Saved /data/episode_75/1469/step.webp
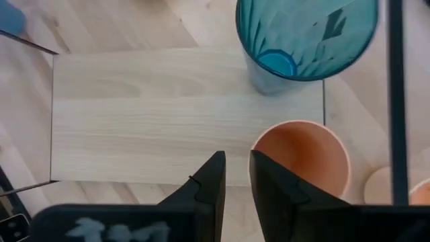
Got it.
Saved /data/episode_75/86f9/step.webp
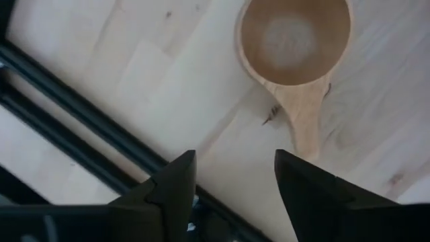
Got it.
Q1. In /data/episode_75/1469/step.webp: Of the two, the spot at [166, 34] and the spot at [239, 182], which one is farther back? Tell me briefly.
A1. The spot at [166, 34] is farther.

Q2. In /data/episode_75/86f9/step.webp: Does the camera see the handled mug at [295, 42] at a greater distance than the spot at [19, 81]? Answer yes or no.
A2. No

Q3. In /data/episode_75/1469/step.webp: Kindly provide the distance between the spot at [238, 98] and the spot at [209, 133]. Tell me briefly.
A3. The distance is about 6.4cm.

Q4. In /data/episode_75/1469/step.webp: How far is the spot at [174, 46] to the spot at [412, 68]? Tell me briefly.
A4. The distance is about 36.5cm.

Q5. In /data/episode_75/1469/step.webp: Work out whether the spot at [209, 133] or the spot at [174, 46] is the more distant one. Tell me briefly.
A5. The more distant is the spot at [174, 46].

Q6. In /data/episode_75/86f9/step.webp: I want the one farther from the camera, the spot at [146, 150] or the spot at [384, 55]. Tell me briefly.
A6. Probably the spot at [146, 150].

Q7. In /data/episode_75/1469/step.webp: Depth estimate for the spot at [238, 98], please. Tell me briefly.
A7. 30.4cm, roughly.

